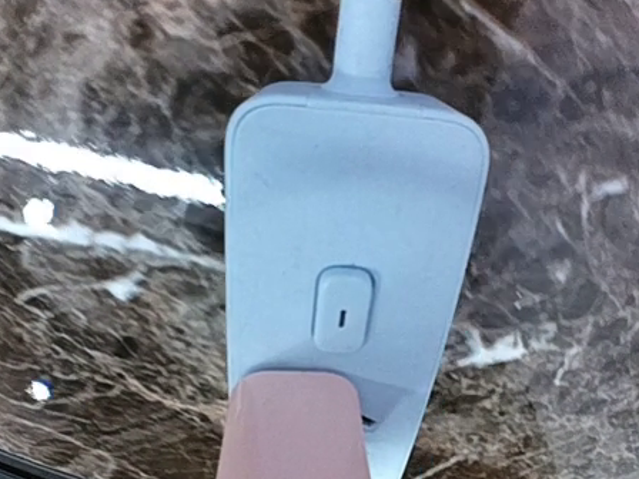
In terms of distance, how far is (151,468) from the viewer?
0.517ft

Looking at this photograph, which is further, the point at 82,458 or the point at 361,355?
the point at 82,458

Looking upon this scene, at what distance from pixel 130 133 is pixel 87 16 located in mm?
28

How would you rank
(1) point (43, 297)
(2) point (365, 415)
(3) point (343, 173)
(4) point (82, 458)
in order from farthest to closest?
(4) point (82, 458), (1) point (43, 297), (2) point (365, 415), (3) point (343, 173)

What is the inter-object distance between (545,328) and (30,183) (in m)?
0.143

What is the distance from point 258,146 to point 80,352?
96mm

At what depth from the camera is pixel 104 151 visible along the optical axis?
0.342 ft

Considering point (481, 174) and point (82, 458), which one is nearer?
point (481, 174)

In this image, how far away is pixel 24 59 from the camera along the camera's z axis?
93 millimetres

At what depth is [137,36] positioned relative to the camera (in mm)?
92

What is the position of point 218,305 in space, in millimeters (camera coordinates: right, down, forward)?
(-26, 17, 124)

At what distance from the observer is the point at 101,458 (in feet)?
0.514

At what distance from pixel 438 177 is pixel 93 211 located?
0.267 feet

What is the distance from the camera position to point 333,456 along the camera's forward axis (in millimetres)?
77

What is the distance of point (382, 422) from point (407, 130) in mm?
64

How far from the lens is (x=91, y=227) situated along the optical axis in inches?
4.45

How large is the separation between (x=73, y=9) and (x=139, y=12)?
0.051ft

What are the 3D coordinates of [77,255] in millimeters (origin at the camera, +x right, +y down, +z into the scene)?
(-63, 4, 117)

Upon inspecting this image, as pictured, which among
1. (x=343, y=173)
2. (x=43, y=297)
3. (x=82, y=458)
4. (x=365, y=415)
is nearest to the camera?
(x=343, y=173)

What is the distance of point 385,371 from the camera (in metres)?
0.097

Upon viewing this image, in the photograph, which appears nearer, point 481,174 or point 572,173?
point 481,174

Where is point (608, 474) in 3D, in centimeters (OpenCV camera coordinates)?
(12.1, 9.4, 16.2)

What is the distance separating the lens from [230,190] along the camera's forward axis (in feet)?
0.265
